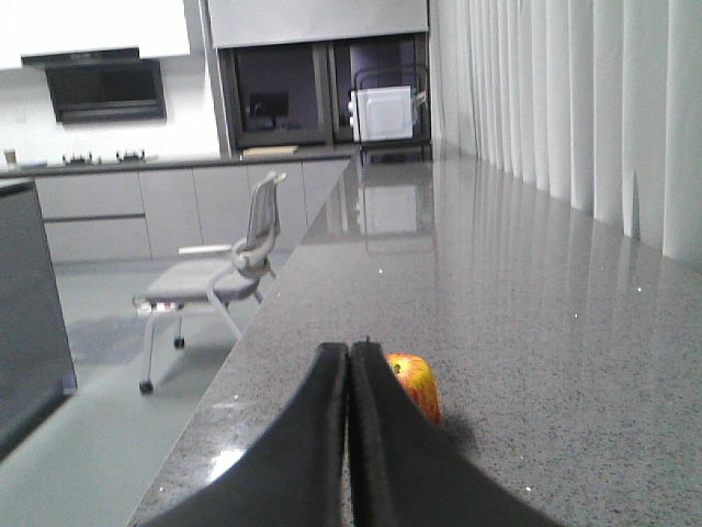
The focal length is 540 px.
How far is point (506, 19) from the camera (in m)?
1.868
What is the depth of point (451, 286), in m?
0.837
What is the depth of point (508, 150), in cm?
194.6
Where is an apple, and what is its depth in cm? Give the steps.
Pixel: (412, 372)
Edges: (400, 353), (439, 412)
Apparent size = √((439 − 400)² + (412 − 353)²) = 71 px
Actual size ≈ 5.8 cm
Depth = focal length × actual size ÷ apparent size = 540 × 5.8 ÷ 71 = 44.1 cm
